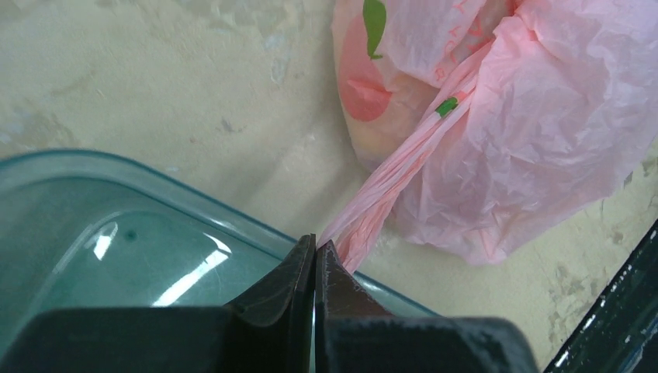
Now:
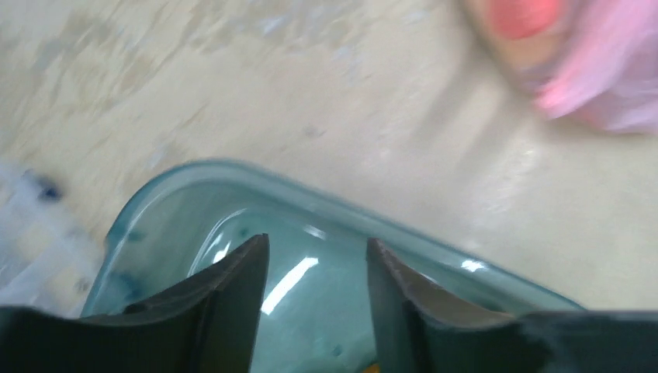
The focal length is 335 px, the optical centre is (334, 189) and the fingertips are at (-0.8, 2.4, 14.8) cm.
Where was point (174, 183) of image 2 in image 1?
[36, 170]
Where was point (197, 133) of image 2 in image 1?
[77, 106]
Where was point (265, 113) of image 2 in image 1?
[174, 96]
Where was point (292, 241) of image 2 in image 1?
[188, 248]
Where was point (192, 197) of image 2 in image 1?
[61, 190]
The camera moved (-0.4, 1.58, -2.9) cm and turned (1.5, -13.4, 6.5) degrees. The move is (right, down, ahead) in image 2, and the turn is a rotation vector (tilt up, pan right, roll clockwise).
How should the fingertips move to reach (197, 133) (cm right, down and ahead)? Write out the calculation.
In image 1: (77, 106)
Lens distortion: small, but the parallax is too slight for a reliable depth
Depth by eye: about 30.9 cm
Right of the camera = (x - centre x) * depth / focal length = (197 - 334) * 30.9 / 335 = -12.6 cm
Down from the camera = (y - centre y) * depth / focal length = (133 - 189) * 30.9 / 335 = -5.2 cm
From the fingertips = (right, down, depth) - fingertips = (-12.6, -5.2, 30.9) - (-0.8, 2.4, 14.8) = (-11.8, -7.6, 16.1) cm
Would the fingertips close on that exact spot? no
